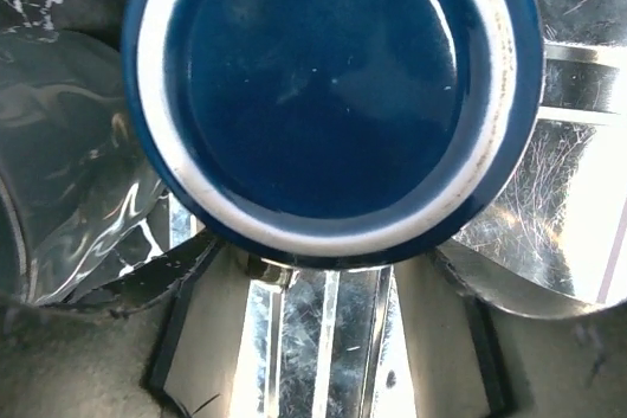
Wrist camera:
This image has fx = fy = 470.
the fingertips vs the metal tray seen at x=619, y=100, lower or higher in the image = lower
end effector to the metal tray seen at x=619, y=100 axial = 0.04 m
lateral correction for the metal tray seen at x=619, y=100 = 0.10 m to the right
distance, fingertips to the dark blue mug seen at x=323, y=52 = 0.07 m
